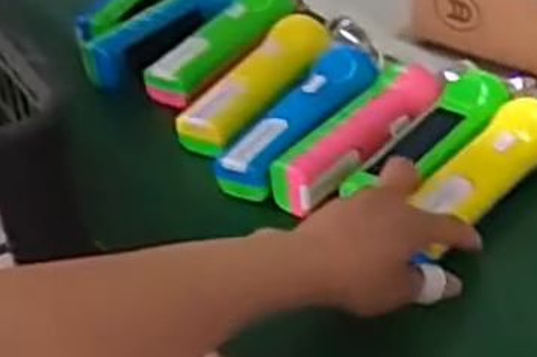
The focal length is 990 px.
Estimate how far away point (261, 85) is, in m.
0.735
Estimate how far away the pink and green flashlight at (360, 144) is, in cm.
70.2
